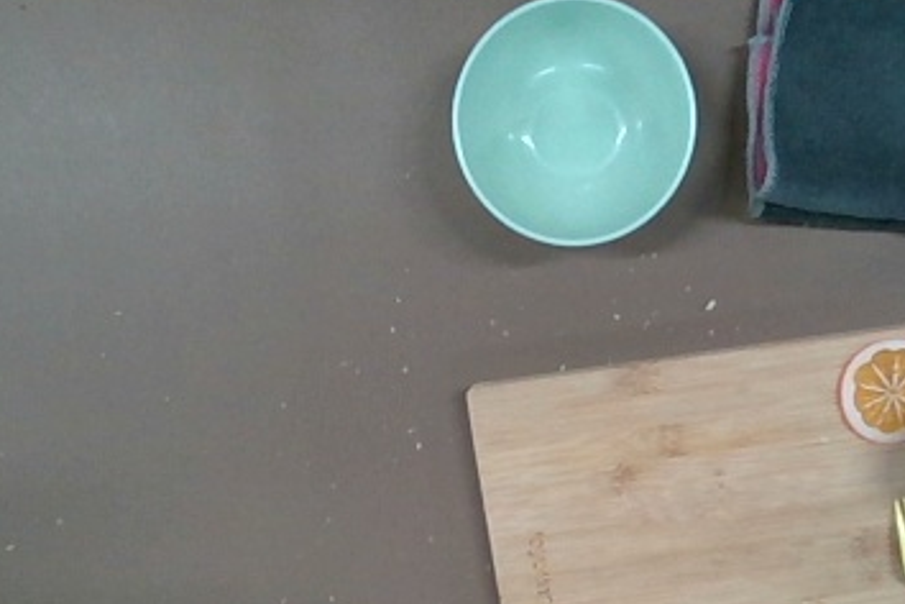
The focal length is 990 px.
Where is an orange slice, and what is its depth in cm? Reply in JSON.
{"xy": [893, 387], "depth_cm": 54.0}
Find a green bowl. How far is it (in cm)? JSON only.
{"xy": [573, 103], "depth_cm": 52.0}
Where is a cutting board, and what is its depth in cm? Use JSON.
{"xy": [704, 597], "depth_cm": 57.1}
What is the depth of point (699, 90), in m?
0.532
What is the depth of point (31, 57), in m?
0.537
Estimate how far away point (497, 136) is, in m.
0.513
